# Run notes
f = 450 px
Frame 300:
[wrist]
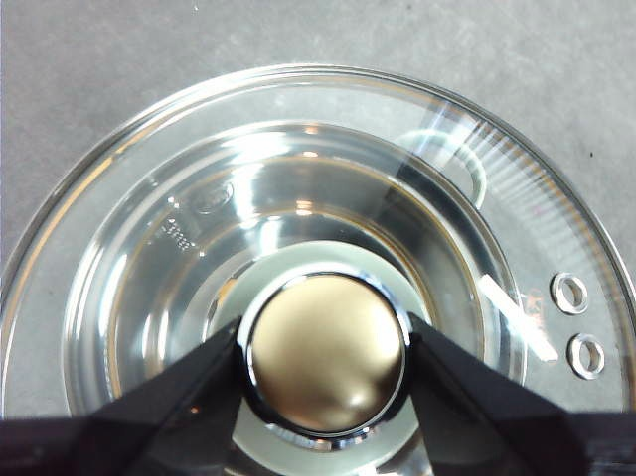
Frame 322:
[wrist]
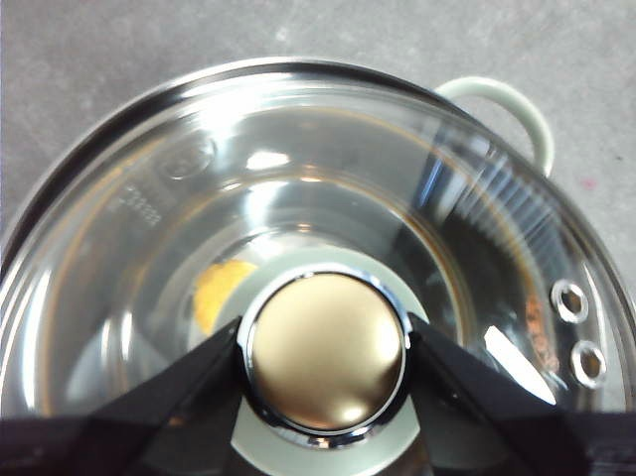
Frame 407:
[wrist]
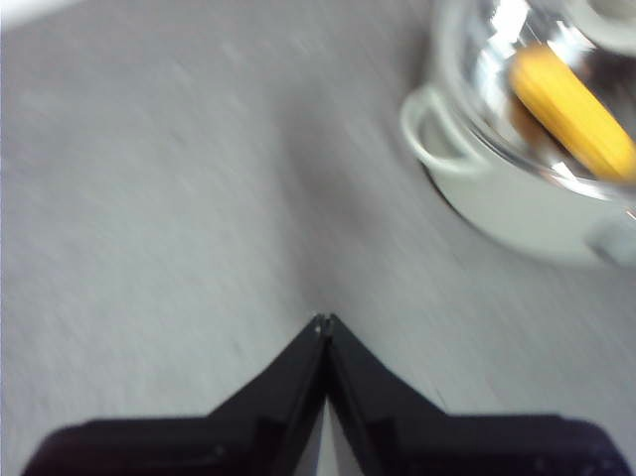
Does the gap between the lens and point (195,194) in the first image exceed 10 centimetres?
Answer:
Yes.
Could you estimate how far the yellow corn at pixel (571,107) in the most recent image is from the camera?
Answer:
37 centimetres.
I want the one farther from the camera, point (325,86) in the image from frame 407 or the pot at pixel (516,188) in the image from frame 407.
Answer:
Point (325,86) in the image from frame 407.
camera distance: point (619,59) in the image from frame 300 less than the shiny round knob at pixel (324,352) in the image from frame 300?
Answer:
No.
